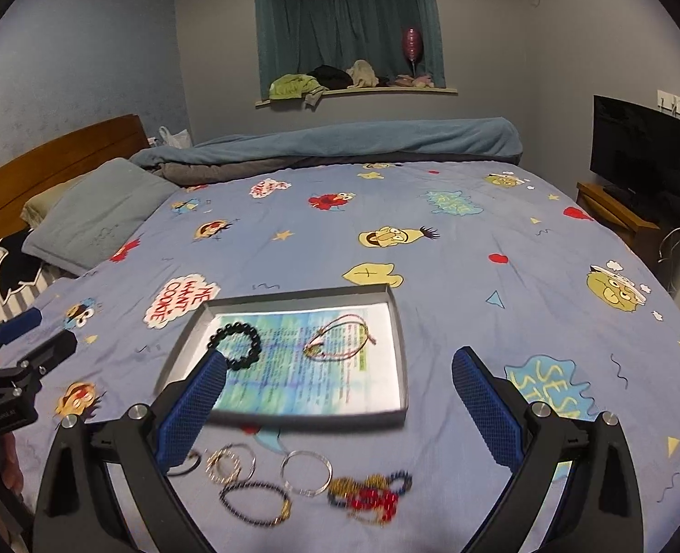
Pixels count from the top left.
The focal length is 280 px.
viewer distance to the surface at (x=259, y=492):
20 cm
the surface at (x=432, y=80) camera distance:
179 cm
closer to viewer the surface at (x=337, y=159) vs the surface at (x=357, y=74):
the surface at (x=337, y=159)
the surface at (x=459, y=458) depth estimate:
20 cm
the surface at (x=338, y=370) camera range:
32 cm
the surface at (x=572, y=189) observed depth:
132 cm
